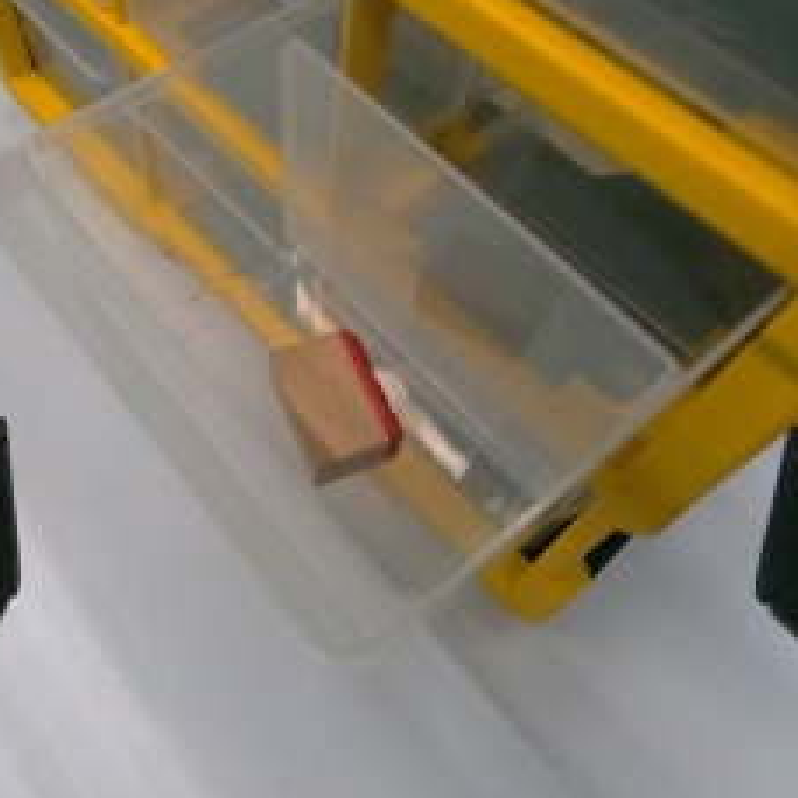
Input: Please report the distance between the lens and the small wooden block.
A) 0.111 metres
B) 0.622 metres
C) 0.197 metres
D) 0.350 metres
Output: C
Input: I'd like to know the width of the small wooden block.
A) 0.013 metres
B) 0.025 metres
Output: B
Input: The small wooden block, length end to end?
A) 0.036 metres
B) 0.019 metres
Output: A
